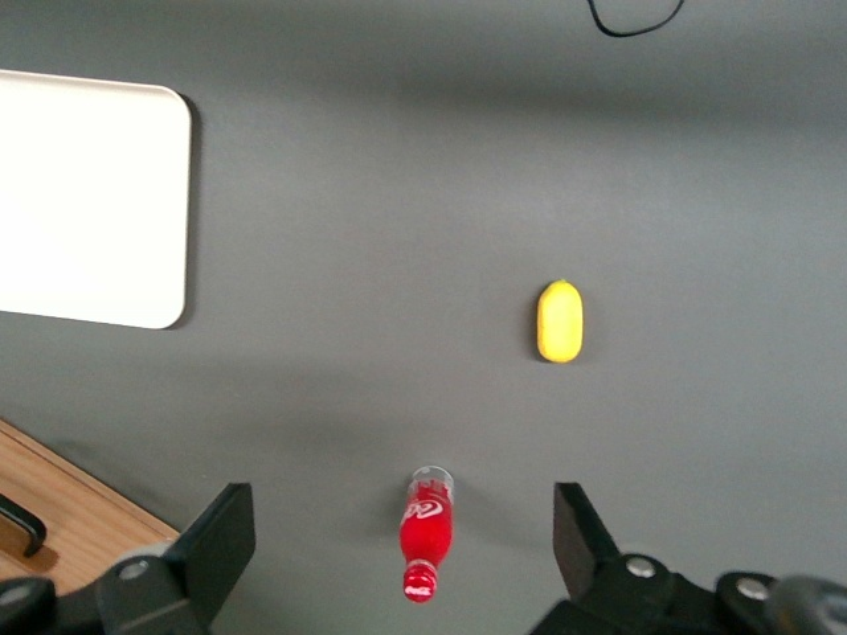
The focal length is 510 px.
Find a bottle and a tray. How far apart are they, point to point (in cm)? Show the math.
Bottle: pixel (426, 532), depth ≈ 46.0 cm
Tray: pixel (80, 199), depth ≈ 55.0 cm
Gap across the image ≈ 49.8 cm
Depth gap = 55.0 - 46.0 = 9.0 cm
Straight-line distance = √(gap across the image² + depth gap²) = √(49.8² + 9.0²) = 50.6 cm
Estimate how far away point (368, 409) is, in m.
0.588
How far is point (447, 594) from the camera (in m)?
0.626
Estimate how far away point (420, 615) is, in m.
0.631
